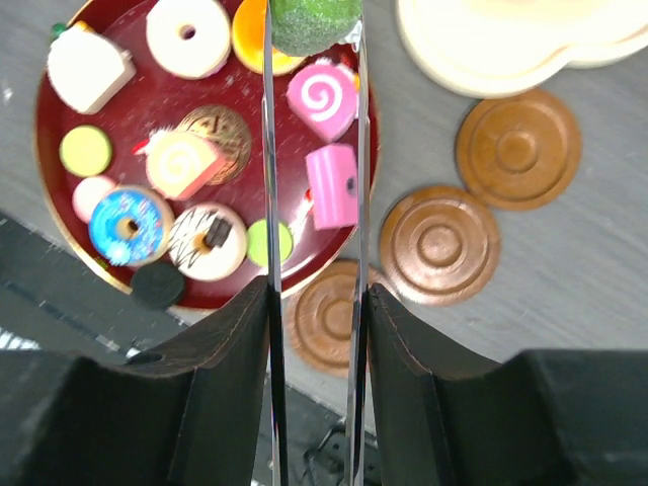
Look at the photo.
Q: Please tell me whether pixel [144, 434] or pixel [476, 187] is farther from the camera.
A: pixel [476, 187]
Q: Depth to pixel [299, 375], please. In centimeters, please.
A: about 38.2 centimeters
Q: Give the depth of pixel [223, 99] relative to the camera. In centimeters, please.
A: about 35.6 centimeters
